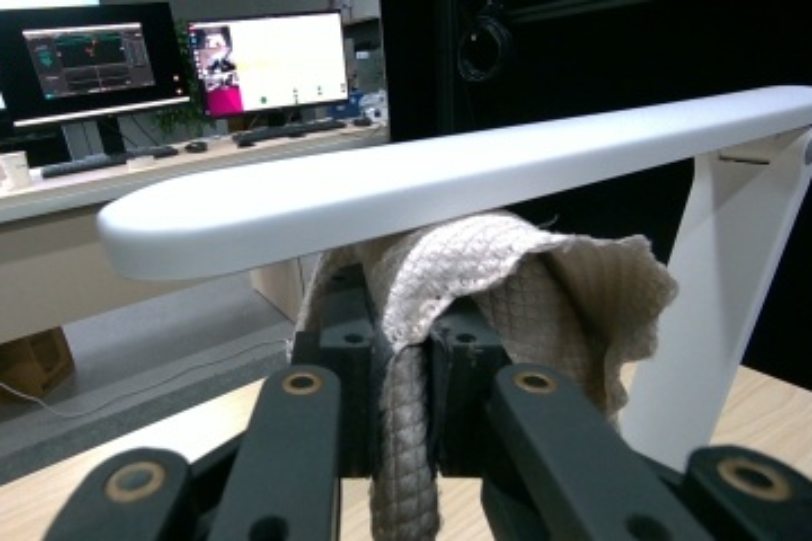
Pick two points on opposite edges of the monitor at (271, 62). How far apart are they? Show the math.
Actual size ≈ 59.6 cm
Endpoints: (196, 71), (344, 54)
Size in pixels = √((344 - 196)² + (71 - 54)²) = 149 px
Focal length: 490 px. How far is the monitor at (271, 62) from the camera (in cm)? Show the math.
Distance from the camera = focal length · actual size / size in pixels = 490 · 59.6 / 149 = 196.0 cm
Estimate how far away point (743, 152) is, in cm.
19.5
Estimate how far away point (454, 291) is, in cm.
8.6
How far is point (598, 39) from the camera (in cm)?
117.1
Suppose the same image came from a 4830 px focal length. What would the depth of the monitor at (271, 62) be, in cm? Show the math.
Distance from the camera = focal length · actual size / size in pixels = 4830 · 59.6 / 149 = 1932.0 cm
